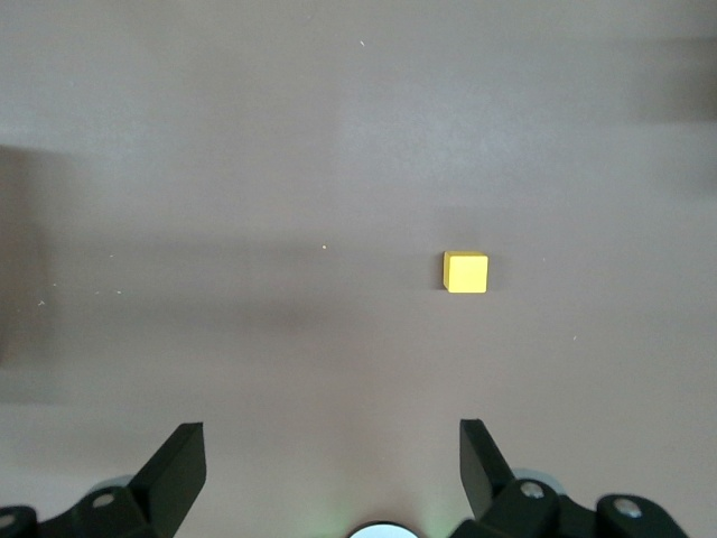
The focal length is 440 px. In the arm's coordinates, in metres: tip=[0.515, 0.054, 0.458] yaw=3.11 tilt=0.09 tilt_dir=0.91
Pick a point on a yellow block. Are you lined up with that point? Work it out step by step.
Yellow block: pixel (464, 268)
Where the gripper would land: (367, 252)
Error right in the image ≈ 0.129 m
Error up in the image ≈ -0.015 m
Image right, in the arm's axes = (cos(yaw), sin(yaw)) = (cos(3.11), sin(3.11)) = (-1.000, 0.032)
Image up, in the arm's axes = (-sin(yaw), cos(yaw)) = (-0.032, -1.000)
Move = error right × image right + error up × image up = 0.129 × (-1.000, 0.032) + (-0.015) × (-0.032, -1.000) = (-0.129, 0.019) m
Goal = tip + move = (0.515, 0.054) + (-0.129, 0.019) = (0.386, 0.073) m
Length of the move = √((-0.129)² + 0.019²) = 0.130 m
Lined up (within 0.02 m)? 0.130 ≥ 0.02, so no
